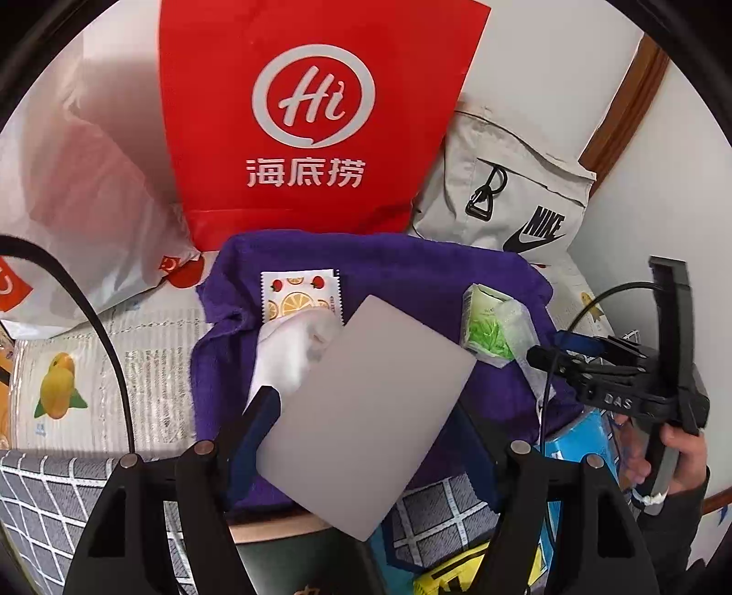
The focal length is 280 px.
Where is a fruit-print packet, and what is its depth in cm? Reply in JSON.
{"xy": [291, 292], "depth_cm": 21.5}
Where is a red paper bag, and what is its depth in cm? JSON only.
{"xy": [311, 114], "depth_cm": 15.8}
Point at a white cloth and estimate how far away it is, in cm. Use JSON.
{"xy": [291, 343], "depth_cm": 16.2}
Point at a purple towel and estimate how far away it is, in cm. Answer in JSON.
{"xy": [423, 278], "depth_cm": 28.4}
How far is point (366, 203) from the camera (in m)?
0.242
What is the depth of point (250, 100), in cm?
13.6
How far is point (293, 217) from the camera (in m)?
0.237
